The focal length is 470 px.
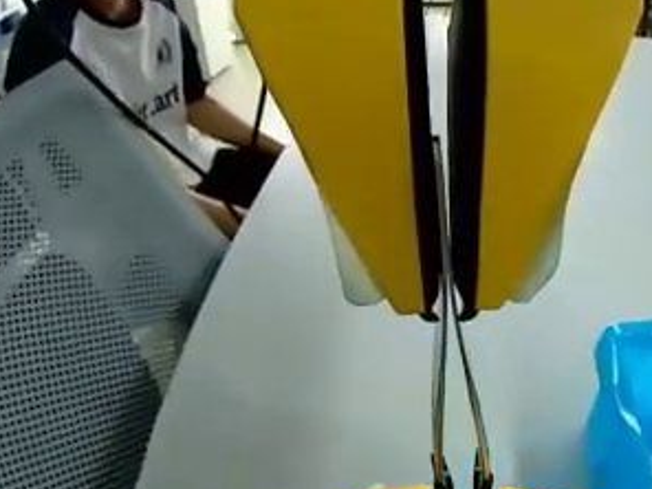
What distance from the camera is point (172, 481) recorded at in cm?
17.6

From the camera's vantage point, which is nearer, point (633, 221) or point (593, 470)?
point (593, 470)

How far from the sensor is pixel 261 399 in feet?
0.658

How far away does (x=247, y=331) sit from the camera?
0.234m

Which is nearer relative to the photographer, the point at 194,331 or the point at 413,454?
the point at 413,454

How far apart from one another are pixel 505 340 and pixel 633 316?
67mm

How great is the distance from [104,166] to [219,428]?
0.154 m

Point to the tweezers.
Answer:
[441, 388]

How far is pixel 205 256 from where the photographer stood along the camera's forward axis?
0.946 ft

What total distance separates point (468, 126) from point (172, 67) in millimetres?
854

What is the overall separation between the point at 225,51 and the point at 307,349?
359.8 cm

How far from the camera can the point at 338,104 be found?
52 mm

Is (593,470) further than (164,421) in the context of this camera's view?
No

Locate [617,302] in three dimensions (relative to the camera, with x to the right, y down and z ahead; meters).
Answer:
(0.142, 0.028, 0.195)

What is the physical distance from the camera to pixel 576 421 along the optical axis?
0.509 ft

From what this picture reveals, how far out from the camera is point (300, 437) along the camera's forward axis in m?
0.182

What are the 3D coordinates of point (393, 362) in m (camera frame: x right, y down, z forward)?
(0.029, 0.052, 0.201)

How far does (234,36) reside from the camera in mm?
3761
